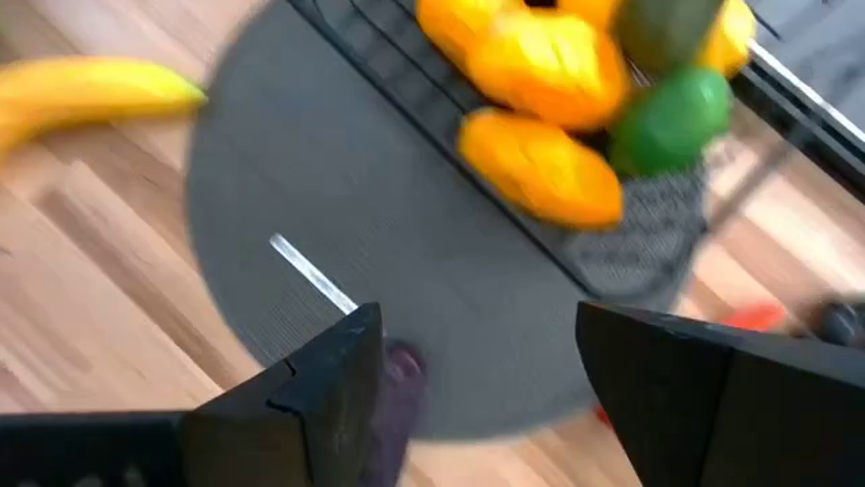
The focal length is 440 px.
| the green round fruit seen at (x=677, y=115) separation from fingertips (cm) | 19 |
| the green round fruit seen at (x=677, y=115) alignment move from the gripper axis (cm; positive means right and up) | [12, 4] |
